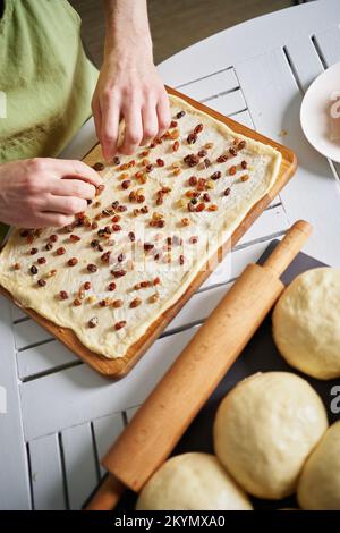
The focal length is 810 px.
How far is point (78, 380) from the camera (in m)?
1.02
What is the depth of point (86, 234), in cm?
112.2
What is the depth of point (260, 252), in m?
1.07
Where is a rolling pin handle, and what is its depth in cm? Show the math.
Pixel: (288, 247)
Opposite edges: (271, 271), (307, 222)
Size in pixels = √((307 - 271)² + (271 - 222)²) = 61 px
Physical size ≈ 7.4 cm
Depth = focal length · physical size / size in pixels = 810 · 7.4 / 61 = 98.3 cm
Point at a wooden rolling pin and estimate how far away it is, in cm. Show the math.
Pixel: (195, 374)
Opposite edges: (95, 508), (306, 222)
Size in pixels = √((306 - 95)² + (508 - 222)²) = 355 px
Physical size ≈ 40.3 cm
Depth = focal length · physical size / size in pixels = 810 · 40.3 / 355 = 92.0 cm
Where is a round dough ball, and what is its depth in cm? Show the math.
Pixel: (269, 432)
Opposite edges: (251, 493), (287, 372)
Size in pixels = √((287 - 251)² + (493 - 372)²) = 126 px
Physical size ≈ 13.4 cm
Depth = focal length · physical size / size in pixels = 810 · 13.4 / 126 = 86.1 cm
